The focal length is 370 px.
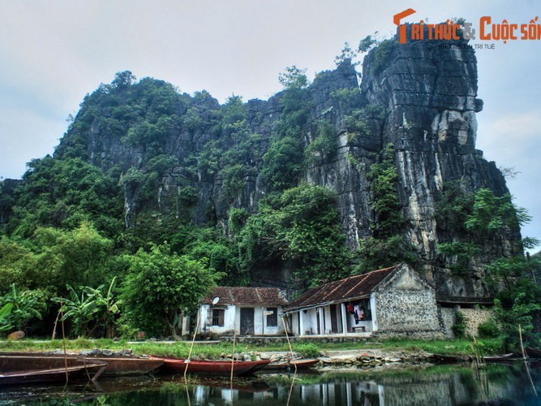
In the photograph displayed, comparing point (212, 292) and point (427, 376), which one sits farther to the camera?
point (212, 292)

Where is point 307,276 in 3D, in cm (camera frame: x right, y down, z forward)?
(320, 633, 3202)

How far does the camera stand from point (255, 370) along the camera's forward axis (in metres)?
13.8

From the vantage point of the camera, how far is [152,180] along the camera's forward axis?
153ft

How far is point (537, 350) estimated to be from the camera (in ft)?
62.6

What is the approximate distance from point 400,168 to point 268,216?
12860mm

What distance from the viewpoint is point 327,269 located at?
3137cm

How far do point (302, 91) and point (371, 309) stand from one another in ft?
107

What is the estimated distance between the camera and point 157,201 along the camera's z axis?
46.0 m

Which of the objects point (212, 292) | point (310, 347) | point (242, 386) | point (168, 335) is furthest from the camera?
point (212, 292)

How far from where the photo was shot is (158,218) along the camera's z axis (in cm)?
4468

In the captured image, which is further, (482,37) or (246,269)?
(246,269)

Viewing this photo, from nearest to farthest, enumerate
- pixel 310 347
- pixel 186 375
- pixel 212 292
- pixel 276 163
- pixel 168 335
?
1. pixel 186 375
2. pixel 310 347
3. pixel 168 335
4. pixel 212 292
5. pixel 276 163

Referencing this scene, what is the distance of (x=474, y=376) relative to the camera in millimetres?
13270

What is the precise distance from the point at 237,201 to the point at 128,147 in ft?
68.4

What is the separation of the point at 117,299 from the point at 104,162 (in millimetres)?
34036

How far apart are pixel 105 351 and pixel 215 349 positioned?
15.5 feet

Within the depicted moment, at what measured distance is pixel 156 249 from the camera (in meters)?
21.3

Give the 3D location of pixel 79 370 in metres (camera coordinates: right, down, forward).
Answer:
(-6.48, 5.67, 12.30)

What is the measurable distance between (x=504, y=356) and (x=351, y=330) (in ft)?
24.9

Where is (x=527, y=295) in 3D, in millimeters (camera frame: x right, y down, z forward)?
(16451, 5950, 24284)

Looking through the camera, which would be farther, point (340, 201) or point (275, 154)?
point (275, 154)

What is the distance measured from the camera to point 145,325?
2120 cm
